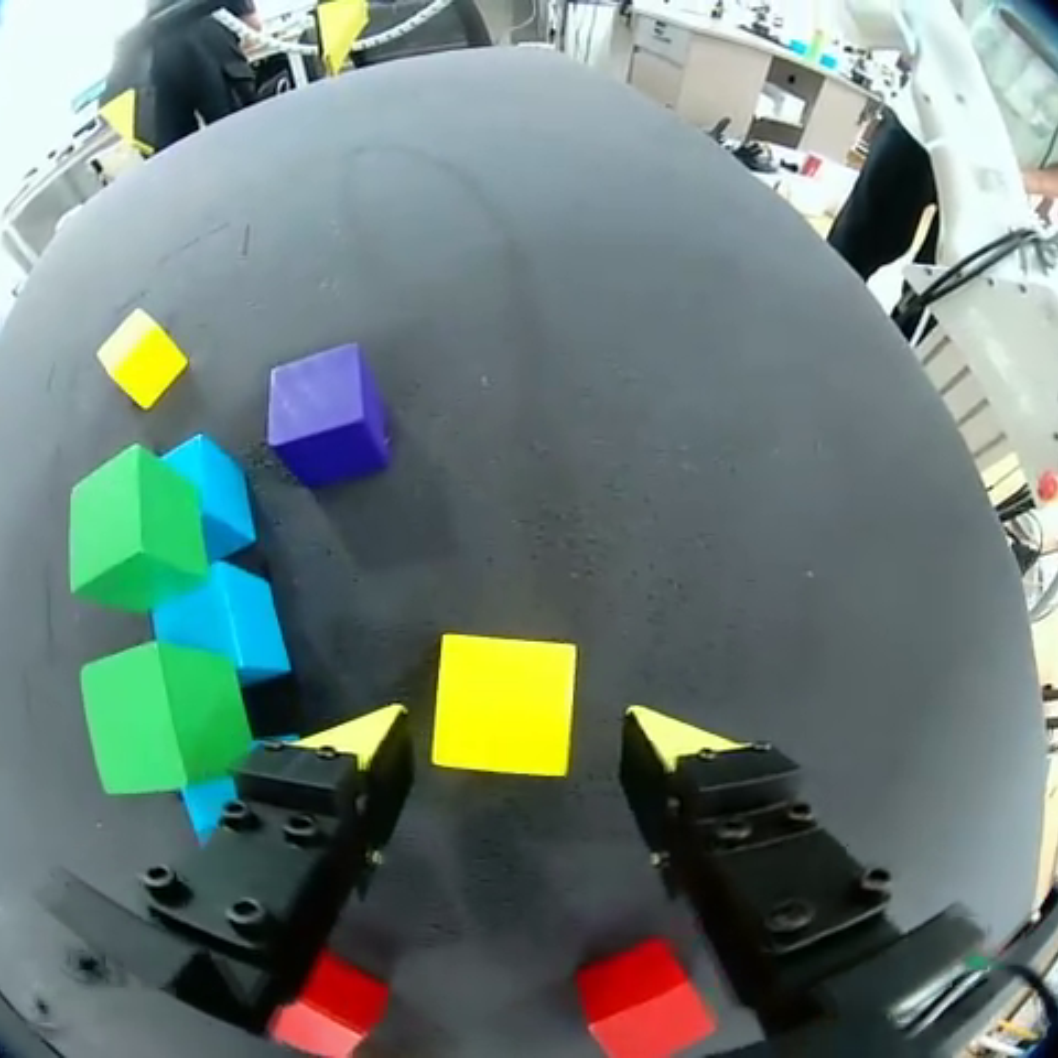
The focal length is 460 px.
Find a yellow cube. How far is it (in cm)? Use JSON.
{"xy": [505, 688], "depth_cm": 10.0}
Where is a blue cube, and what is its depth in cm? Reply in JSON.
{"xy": [225, 519], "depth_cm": 12.2}
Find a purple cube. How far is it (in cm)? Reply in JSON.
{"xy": [329, 439], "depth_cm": 12.3}
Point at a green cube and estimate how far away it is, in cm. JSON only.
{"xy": [133, 527], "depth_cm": 7.9}
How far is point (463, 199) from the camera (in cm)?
19.8
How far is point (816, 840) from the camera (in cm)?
5.2
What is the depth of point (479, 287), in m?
0.174
